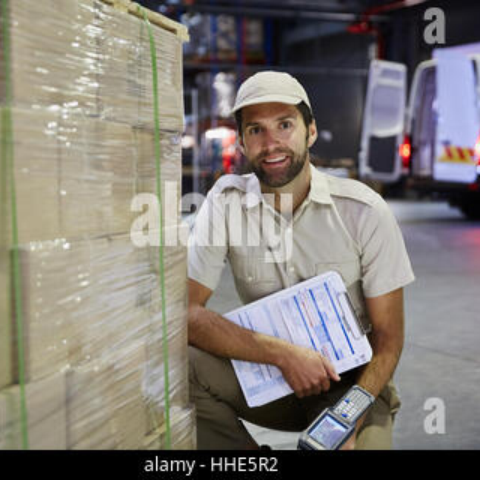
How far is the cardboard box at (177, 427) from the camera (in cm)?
201.0
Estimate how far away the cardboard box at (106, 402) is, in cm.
173.2
